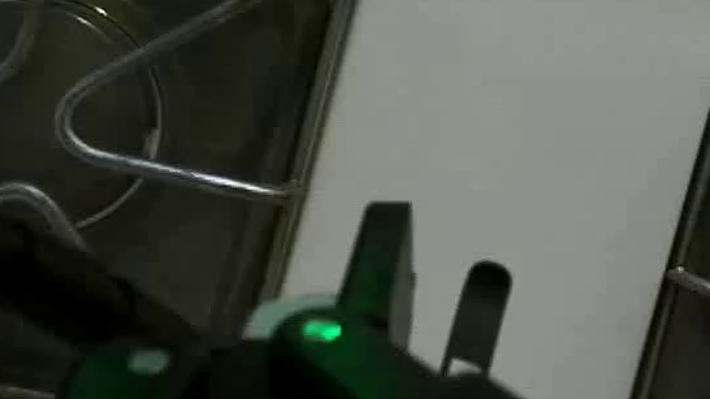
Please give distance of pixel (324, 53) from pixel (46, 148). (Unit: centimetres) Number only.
11.2
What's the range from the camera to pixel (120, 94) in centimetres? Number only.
38.8
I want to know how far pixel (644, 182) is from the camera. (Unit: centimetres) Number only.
41.8
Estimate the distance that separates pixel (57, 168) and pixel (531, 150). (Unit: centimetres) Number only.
19.1
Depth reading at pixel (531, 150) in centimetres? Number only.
41.0
